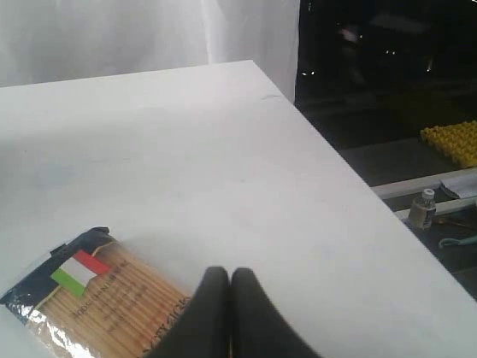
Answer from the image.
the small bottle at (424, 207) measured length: 10 cm
